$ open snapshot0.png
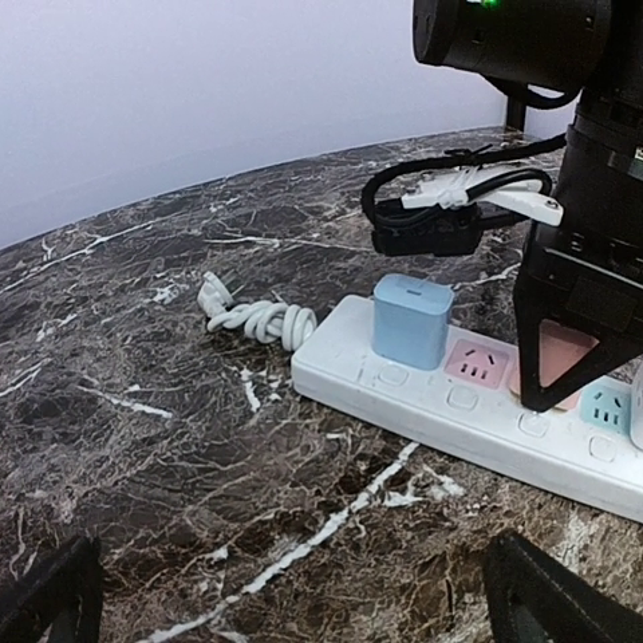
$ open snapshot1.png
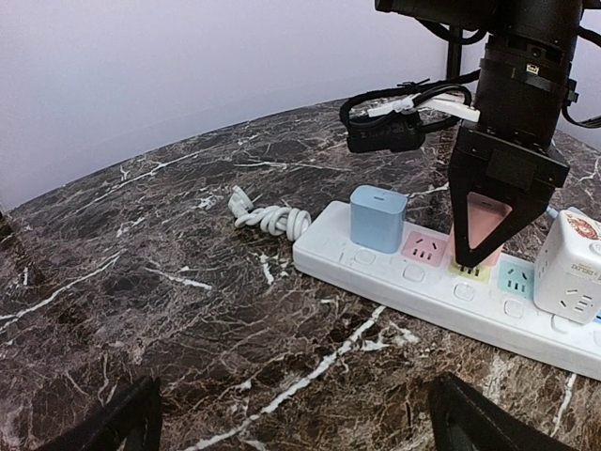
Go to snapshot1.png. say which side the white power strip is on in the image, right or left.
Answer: right
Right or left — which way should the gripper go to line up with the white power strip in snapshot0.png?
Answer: right
